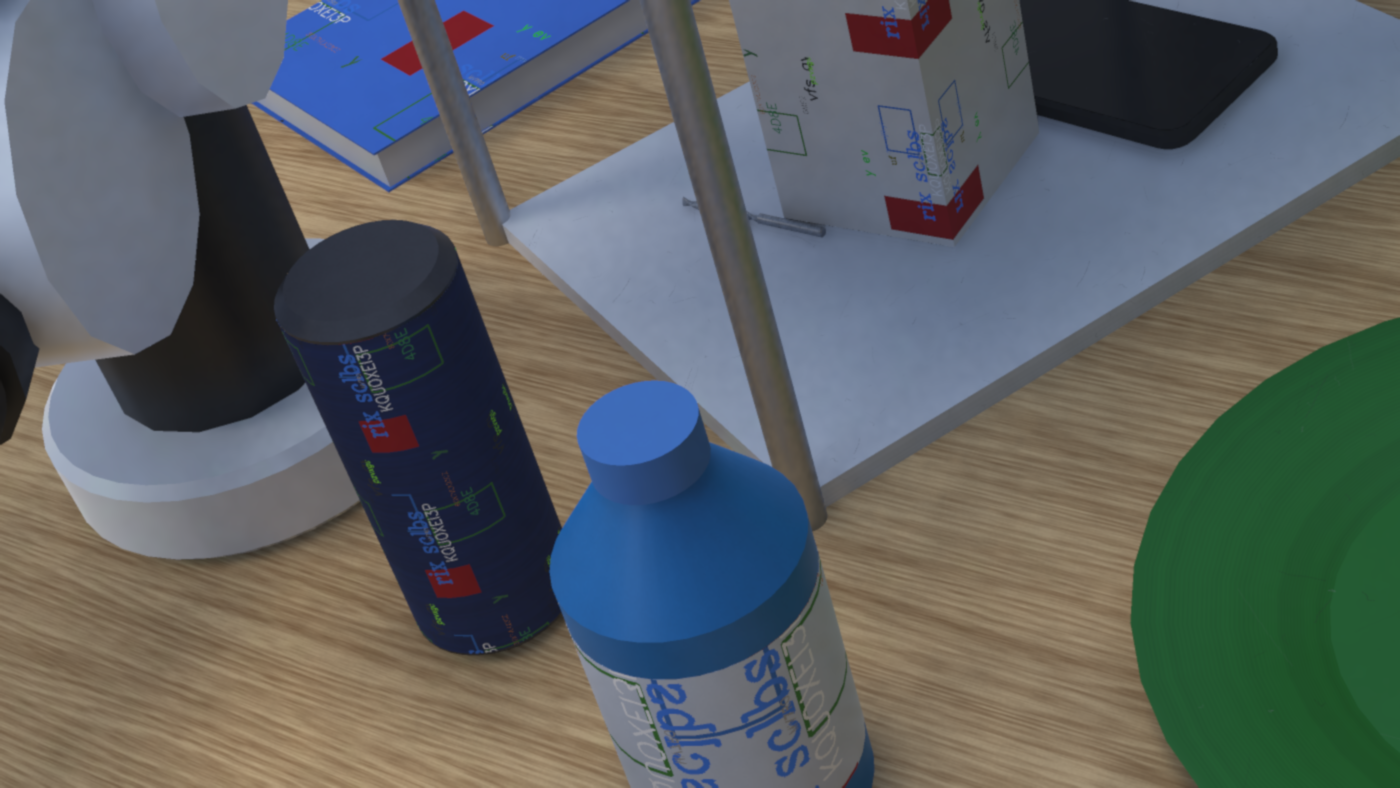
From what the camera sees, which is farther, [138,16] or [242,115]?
[242,115]

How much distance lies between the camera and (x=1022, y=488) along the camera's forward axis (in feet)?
2.12

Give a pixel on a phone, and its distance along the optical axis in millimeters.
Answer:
(1138, 67), 774 millimeters

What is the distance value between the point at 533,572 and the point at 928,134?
0.20 metres

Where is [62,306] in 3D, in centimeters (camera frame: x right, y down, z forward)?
(-16.8, -2.3, 55.3)

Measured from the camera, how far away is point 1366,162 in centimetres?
71.9

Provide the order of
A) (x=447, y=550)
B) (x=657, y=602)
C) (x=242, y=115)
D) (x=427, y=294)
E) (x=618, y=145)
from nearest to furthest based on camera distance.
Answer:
(x=657, y=602) → (x=427, y=294) → (x=447, y=550) → (x=242, y=115) → (x=618, y=145)

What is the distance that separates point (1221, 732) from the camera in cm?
54.1

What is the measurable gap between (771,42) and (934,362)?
0.12 m

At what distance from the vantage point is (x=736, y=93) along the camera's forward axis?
84.1 centimetres

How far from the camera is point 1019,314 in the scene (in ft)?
2.28

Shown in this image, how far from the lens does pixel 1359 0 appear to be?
2.641 feet

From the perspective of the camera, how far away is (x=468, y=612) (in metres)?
0.63

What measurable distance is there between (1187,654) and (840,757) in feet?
0.32

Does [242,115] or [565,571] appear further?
[242,115]

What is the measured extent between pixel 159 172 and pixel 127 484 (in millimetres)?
129

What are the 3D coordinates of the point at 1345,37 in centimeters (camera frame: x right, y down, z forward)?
(23.8, -13.2, 77.2)

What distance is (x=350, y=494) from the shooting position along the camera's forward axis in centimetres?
70.6
